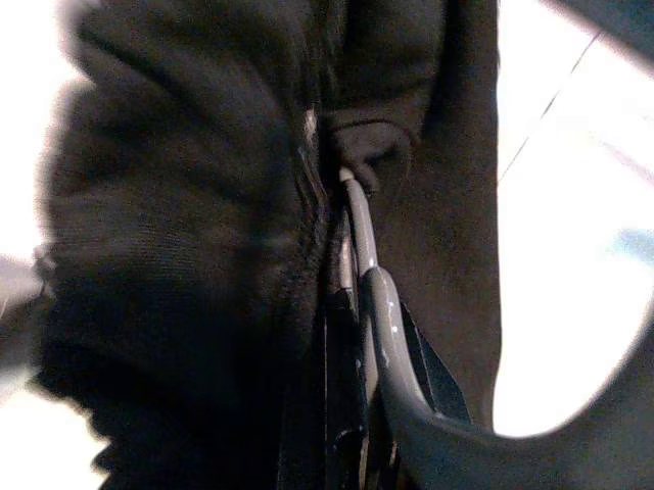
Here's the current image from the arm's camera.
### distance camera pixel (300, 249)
around 98 millimetres

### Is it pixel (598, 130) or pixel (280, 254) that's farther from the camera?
pixel (598, 130)

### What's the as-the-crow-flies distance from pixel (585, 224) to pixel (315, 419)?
around 901 millimetres

